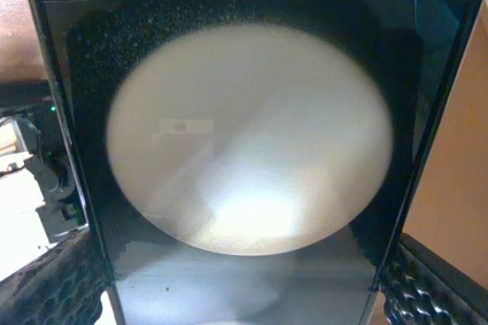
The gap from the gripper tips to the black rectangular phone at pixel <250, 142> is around 0.037 m.
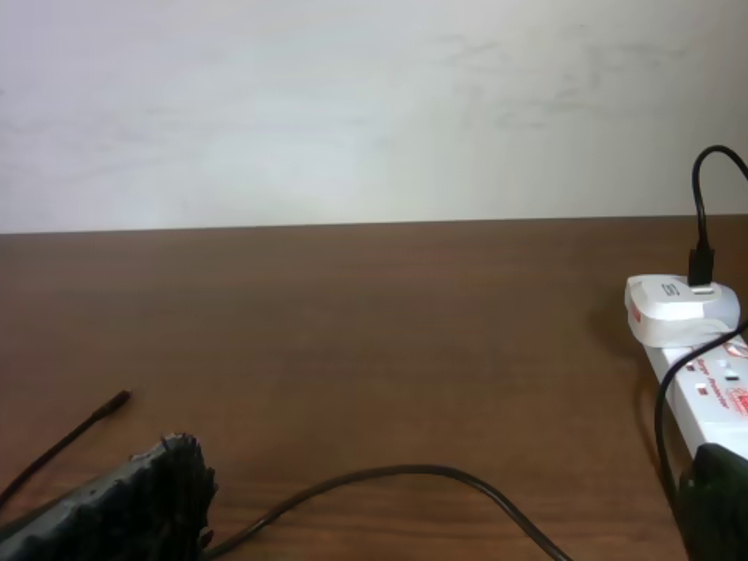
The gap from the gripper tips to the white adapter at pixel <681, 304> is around 0.293 m.
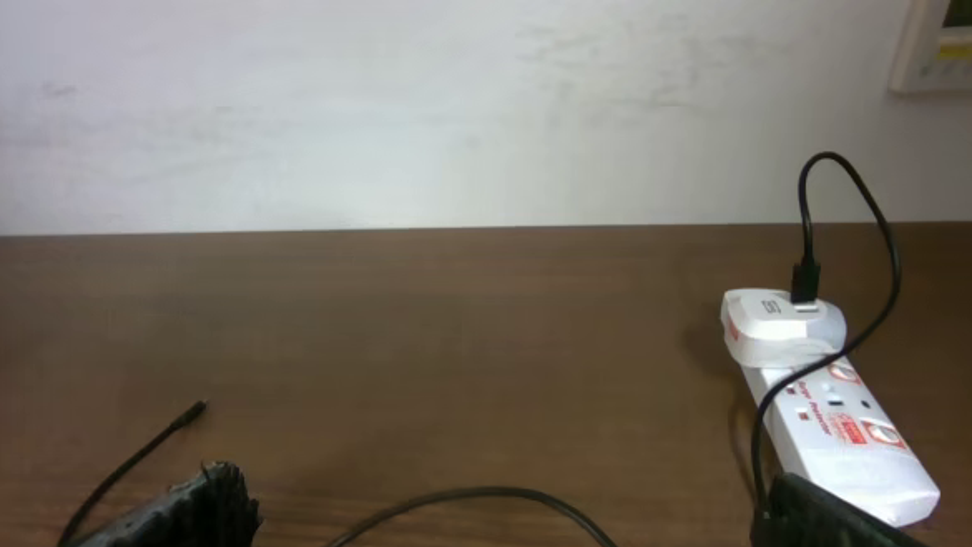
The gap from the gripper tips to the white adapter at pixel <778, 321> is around 0.301 m.
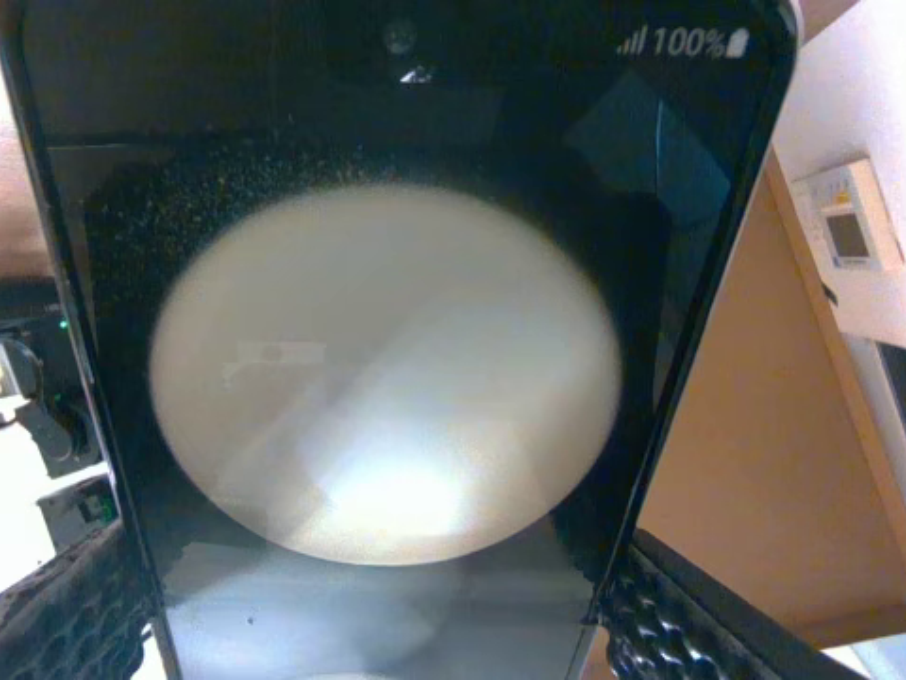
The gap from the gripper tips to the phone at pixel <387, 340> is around 0.043 m.
